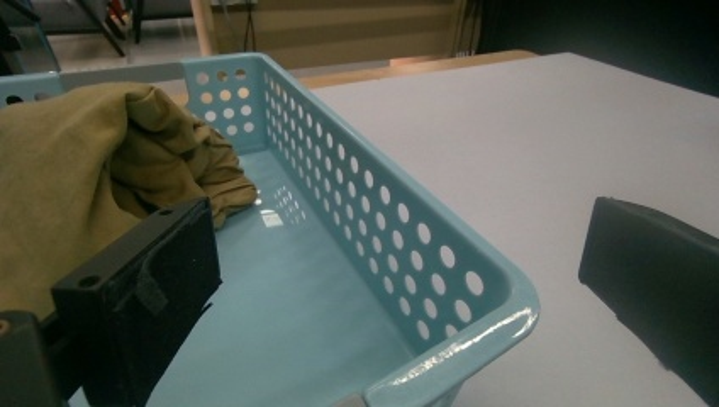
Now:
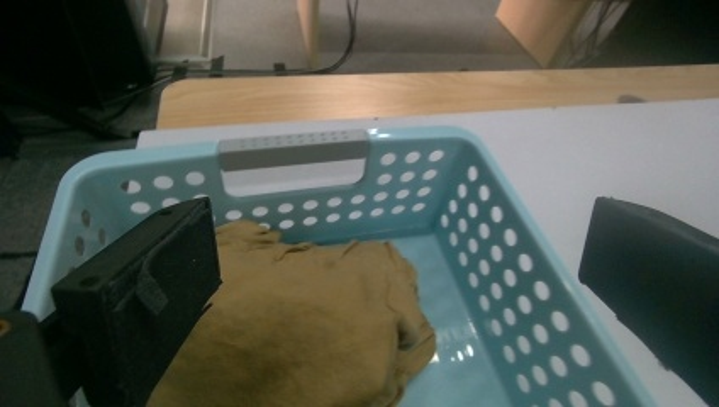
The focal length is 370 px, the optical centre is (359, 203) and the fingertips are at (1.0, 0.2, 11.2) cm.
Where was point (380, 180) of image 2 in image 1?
[204, 99]
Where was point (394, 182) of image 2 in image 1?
[216, 101]
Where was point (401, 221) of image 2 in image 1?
[239, 142]
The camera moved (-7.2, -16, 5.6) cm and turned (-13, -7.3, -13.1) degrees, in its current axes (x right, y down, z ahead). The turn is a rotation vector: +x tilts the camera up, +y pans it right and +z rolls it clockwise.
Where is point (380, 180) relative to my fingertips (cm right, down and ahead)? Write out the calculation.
Same point in image 1: (204, 99)
Lens distortion: small
Without the rotation = (204, 99) rotated by (13, 7.3, 13.1) degrees = (282, -23)
Disparity in y = -23 − 180 = -203 px
Pixels from centre = -23 − 203 = -226 px
Depth = (focal length × move down − pixels from centre × move ahead) / disparity = (370 × (-16) − (-226) × 5.6) / (-203) = (-5920 − (-1265.6)) / (-203) = -4654.4 / (-203) = 22.9 cm
Right of the camera = (x − centre x) × depth / focal length = (380 − 359) × 22.9 / 370 = 1.3 cm
Down from the camera = (y − centre y) × depth / focal length = (180 − 203) × 22.9 / 370 = -1.4 cm
Offset = (right, down, depth) − fingertips = (1.3, -1.4, 22.9) − (1.0, 0.2, 11.2) = (0.3, -1.6, 11.7) cm
Between the fingers? no
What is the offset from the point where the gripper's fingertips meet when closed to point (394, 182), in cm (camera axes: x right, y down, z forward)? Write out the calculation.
Same point in image 1: (216, 101)
Lens distortion: small
Without the rotation = (216, 101) rotated by (13, 7.3, 13.1) degrees = (294, -18)
Disparity in y = -18 − 182 = -200 px
Pixels from centre = -18 − 203 = -221 px
Depth = (focal length × move down − pixels from centre × move ahead) / disparity = (370 × (-16) − (-221) × 5.6) / (-200) = (-5920 − (-1237.6)) / (-200) = -4682.4 / (-200) = 23.4 cm
Right of the camera = (x − centre x) × depth / focal length = (394 − 359) × 23.4 / 370 = 2.2 cm
Down from the camera = (y − centre y) × depth / focal length = (182 − 203) × 23.4 / 370 = -1.3 cm
Offset = (right, down, depth) − fingertips = (2.2, -1.3, 23.4) − (1.0, 0.2, 11.2) = (1.2, -1.5, 12.2) cm
Between the fingers? no
